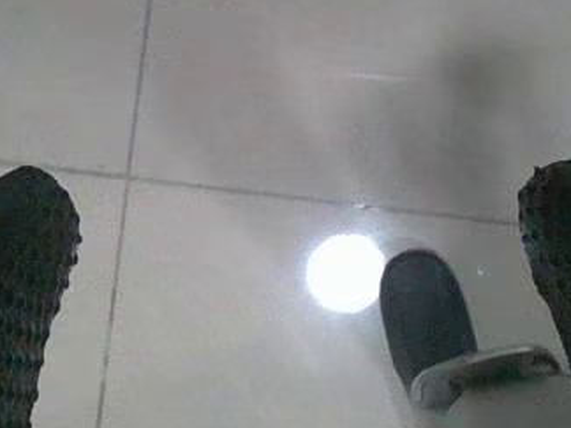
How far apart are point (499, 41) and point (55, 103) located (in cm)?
38.3

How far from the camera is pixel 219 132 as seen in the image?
1.986ft

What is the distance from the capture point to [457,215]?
1.914 feet

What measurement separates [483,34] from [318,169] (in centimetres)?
17.2

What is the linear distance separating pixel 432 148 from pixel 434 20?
10.5cm

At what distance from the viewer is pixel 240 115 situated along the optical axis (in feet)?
1.973

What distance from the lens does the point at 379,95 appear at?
23.01 inches

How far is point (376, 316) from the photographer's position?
58.7cm

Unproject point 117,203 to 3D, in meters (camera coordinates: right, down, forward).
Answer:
(-0.147, -0.009, 0.612)

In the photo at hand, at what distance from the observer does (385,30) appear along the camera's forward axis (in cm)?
57.9

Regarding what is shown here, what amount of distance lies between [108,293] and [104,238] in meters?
0.047

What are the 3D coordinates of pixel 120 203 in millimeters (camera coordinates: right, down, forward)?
(-143, -9, 612)

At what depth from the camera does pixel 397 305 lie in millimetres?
570

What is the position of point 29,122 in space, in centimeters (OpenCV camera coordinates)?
(-23.2, -8.2, 62.5)

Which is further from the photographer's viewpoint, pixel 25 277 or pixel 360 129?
pixel 360 129

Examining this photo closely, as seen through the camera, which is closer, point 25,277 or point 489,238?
point 25,277

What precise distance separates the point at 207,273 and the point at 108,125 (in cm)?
15.6

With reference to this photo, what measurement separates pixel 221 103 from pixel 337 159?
110 millimetres

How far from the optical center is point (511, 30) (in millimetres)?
567

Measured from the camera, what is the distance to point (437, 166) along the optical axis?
1.912ft
